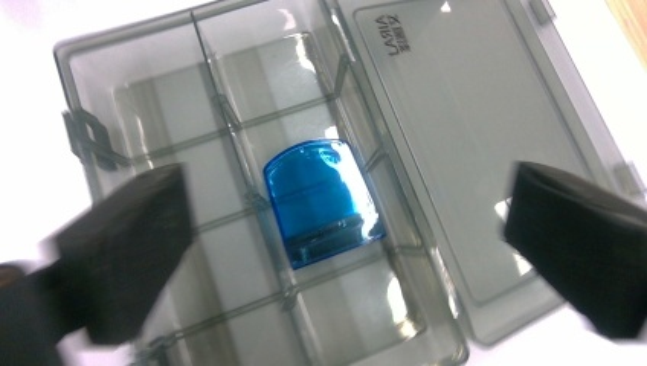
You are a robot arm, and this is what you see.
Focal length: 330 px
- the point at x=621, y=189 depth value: 7.6 in
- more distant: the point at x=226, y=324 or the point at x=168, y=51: the point at x=168, y=51
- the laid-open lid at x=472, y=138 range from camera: 7.8 in
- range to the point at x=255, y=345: 6.7 in
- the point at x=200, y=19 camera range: 6.4 in
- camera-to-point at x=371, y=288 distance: 7.0 in
